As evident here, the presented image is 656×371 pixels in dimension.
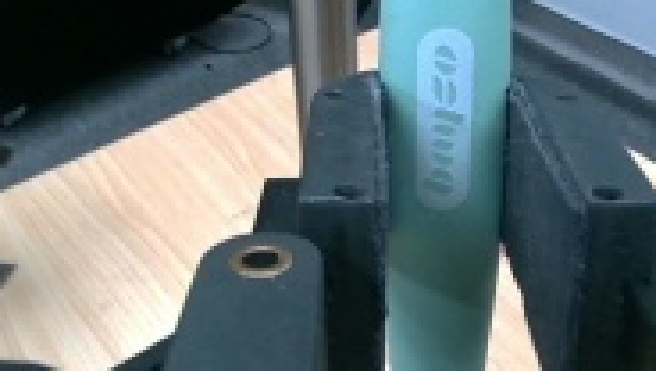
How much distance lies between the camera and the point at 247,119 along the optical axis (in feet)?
2.248

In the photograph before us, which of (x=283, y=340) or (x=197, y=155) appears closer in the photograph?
(x=283, y=340)

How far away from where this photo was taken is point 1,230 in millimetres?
605

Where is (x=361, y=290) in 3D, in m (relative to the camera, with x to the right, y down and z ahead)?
(0.003, 0.010, 0.079)

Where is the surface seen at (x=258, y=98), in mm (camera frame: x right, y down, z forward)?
(-63, -81, 709)

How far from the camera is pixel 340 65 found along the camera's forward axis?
0.713 feet

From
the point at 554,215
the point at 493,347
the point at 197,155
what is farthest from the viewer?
the point at 197,155

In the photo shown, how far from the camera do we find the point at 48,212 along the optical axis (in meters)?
0.617

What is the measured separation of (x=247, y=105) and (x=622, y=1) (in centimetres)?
123.2

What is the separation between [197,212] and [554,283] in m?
0.533

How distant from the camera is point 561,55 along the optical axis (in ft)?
6.013

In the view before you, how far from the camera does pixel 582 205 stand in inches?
2.88

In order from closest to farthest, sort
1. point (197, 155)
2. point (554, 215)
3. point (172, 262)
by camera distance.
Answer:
point (554, 215) < point (172, 262) < point (197, 155)

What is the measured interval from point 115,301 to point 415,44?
0.484 metres

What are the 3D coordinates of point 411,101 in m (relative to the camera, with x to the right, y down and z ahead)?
(0.011, -0.011, 0.098)

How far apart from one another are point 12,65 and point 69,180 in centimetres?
100.7

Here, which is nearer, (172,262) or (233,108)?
(172,262)

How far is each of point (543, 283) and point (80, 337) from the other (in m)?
0.480

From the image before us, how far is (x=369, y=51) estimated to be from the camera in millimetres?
751

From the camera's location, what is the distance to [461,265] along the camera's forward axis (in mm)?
113

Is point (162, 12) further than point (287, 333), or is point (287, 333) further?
point (162, 12)

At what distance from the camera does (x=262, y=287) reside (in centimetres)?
6.7

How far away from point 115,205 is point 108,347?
13.4 centimetres
